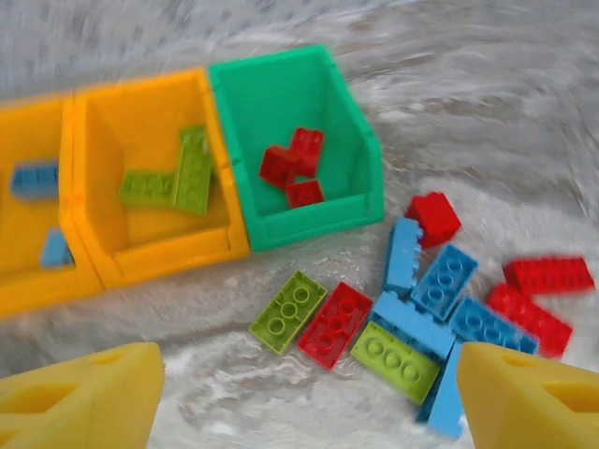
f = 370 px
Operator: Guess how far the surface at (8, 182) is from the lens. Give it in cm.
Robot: ~37.0 centimeters
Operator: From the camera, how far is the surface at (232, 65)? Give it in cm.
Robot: ~34.8 centimeters
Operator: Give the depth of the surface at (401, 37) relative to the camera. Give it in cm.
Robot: ~49.3 centimeters
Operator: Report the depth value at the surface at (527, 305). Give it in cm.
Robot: ~29.9 centimeters
